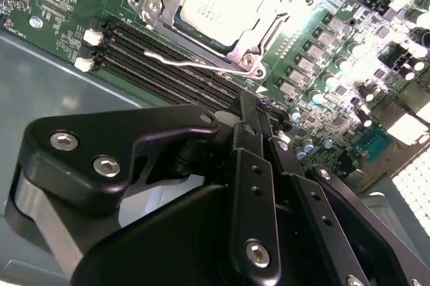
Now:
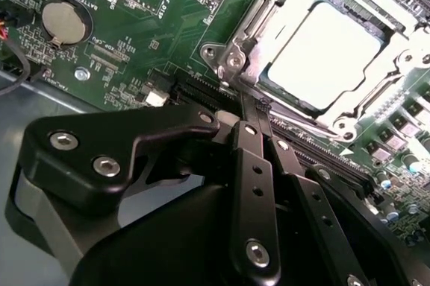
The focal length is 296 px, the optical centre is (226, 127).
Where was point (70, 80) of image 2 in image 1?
[27, 29]
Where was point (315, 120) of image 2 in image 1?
[227, 57]
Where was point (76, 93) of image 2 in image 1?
[33, 40]
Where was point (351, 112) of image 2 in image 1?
[256, 49]
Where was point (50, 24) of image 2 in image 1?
out of view
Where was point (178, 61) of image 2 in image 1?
[112, 9]
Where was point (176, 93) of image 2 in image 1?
[111, 35]
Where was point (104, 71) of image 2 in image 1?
[54, 20]
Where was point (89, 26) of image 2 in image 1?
out of view
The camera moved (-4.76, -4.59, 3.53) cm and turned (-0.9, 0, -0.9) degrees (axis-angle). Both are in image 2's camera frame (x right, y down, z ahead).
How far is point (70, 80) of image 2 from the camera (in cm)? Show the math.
Same point in image 1: (27, 29)
Lens distortion: small
Without the rotation = (27, 29) rotated by (0.9, 0, 0.9) degrees = (28, 21)
Shift in y = 21 - 80 = -59 px
Pixels from centre = 21 - 127 = -106 px
Depth = (focal length * move down - pixels from centre * move ahead) / shift = (296 * (-4.59) - (-106) * 3.53) / (-59) = (-1358.64 - (-374.18)) / (-59) = -984.46 / (-59) = 16.7 cm
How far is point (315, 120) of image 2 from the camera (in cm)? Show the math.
Same point in image 1: (227, 57)
Lens distortion: small
Without the rotation = (227, 57) rotated by (0.9, 0, 0.9) degrees = (228, 52)
Shift in x = 228 - 315 = -87 px
Pixels from centre = 228 - 226 = 2 px
Depth = (focal length * move right - pixels from centre * move ahead) / shift = (296 * (-4.76) - 2 * 3.53) / (-87) = (-1408.96 - 7.06) / (-87) = -1416.02 / (-87) = 16.3 cm
